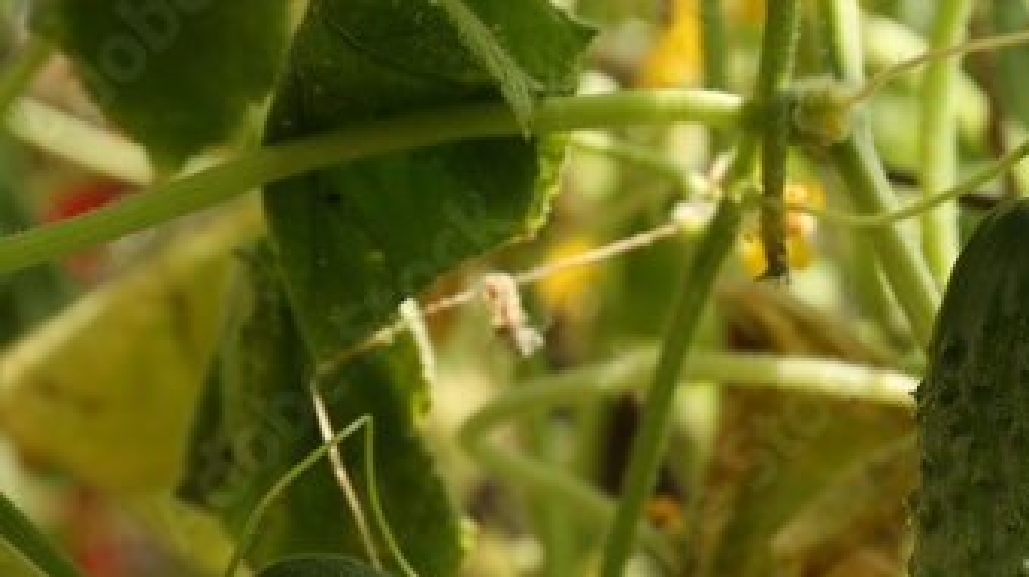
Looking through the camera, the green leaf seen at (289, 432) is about 0.69 meters away.
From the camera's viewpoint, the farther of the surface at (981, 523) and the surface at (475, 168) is the surface at (475, 168).
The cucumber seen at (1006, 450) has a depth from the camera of 0.54 meters.
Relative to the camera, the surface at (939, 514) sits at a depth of 0.55 meters.
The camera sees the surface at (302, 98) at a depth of 0.61 meters.
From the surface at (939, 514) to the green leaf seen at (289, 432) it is 0.19 meters.
